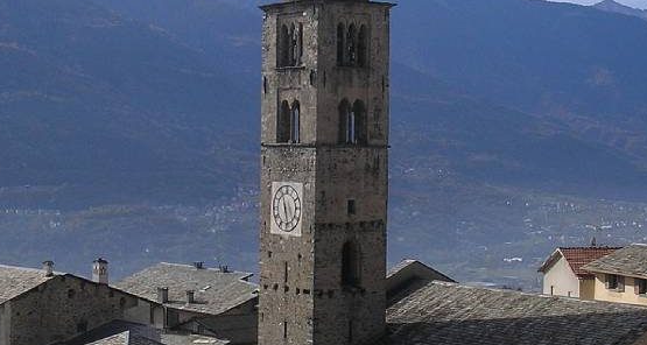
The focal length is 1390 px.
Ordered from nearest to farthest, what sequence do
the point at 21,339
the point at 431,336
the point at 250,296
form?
the point at 431,336 < the point at 21,339 < the point at 250,296

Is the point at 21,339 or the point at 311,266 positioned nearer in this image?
the point at 311,266

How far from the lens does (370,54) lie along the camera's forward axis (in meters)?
51.0

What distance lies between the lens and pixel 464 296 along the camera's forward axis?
51.5 m

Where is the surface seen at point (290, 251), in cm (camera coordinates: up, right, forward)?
(-286, -119, 5062)

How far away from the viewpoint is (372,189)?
2014 inches

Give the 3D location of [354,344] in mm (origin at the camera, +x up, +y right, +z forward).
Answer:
(-6240, 1141, 50578)

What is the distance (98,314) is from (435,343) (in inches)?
773

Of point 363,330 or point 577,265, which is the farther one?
point 577,265

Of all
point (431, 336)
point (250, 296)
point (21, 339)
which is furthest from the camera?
point (250, 296)

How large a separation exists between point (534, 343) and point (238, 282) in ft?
108

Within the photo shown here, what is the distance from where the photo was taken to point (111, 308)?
6278 cm

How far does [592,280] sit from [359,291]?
72.7 ft

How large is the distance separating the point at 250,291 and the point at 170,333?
36.3 feet

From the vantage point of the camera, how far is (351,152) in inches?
1982

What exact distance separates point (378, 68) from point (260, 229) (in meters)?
7.62

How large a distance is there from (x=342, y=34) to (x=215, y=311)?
23.6m

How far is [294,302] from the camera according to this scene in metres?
50.4

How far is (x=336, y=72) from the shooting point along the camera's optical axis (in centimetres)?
5003

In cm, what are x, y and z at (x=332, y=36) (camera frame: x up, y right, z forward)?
(487, 33, 4996)

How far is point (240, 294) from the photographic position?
73273 mm

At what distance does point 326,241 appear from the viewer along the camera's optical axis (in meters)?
49.9

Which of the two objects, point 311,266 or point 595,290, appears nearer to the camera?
point 311,266
